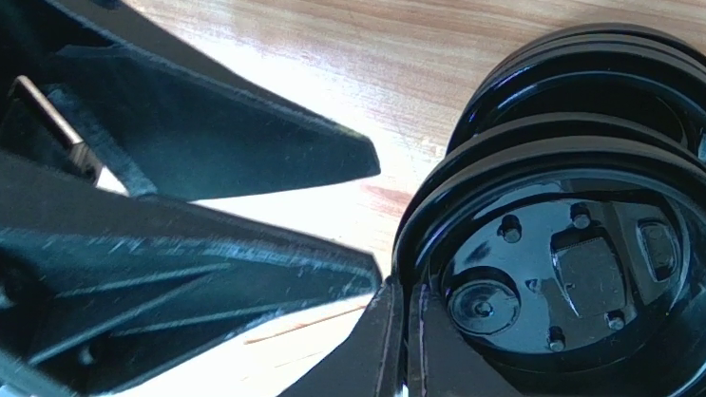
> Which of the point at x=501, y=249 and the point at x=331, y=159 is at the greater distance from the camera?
The point at x=331, y=159 is the farther one.
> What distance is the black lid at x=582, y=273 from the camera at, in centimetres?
Somewhere near 14.3 cm.
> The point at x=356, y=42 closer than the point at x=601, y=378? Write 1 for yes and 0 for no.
0
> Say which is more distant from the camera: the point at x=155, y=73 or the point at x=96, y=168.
The point at x=96, y=168, I'd say.
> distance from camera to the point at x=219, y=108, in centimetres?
The camera is 15.9 cm from the point at x=219, y=108.
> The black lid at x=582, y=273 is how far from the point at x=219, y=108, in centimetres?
Looks like 9.9 cm.
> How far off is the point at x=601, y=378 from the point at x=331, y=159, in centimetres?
Just about 9.3 cm.
